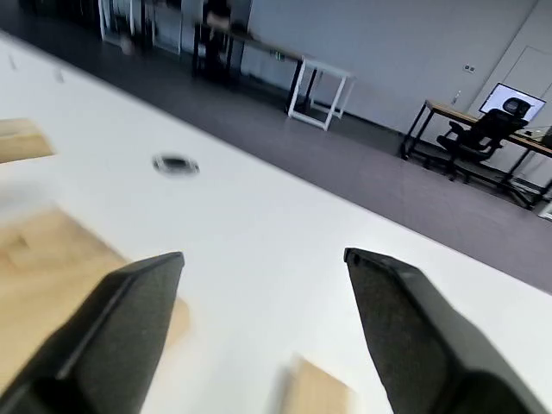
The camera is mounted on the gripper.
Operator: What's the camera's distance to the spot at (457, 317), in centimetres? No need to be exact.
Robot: Close to 6 centimetres.
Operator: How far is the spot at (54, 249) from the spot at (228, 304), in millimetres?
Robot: approx 138 millimetres
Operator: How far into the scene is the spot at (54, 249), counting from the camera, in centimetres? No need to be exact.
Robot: Depth: 20 centimetres.
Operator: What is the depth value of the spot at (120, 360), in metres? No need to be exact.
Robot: Looks like 0.06 metres.
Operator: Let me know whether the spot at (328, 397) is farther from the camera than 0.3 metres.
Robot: No
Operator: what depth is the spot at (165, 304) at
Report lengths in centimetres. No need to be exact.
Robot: Its depth is about 9 centimetres.
